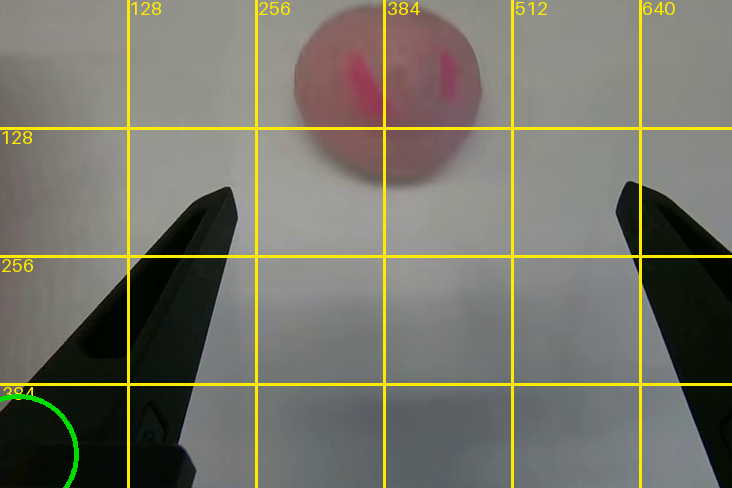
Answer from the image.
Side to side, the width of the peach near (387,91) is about 0.067m.
